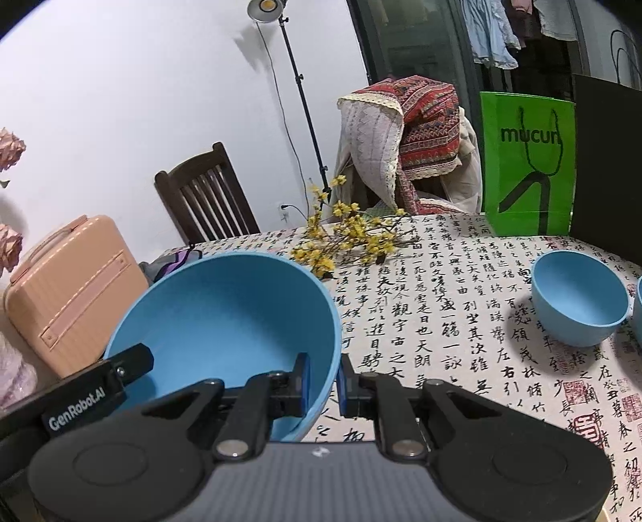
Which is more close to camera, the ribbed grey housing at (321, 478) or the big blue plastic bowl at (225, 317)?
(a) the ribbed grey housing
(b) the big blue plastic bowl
a

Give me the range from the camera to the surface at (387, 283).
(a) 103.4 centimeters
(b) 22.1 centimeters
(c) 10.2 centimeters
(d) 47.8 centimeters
d

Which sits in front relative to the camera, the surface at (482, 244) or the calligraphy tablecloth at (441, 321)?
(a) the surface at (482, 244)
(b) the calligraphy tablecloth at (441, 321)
b

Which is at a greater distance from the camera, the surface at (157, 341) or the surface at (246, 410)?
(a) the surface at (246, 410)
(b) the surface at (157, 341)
b

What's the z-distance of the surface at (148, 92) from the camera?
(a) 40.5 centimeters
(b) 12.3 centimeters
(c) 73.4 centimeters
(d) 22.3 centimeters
c

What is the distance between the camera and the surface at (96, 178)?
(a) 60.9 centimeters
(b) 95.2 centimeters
a

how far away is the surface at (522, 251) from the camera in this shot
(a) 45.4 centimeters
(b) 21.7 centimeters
a

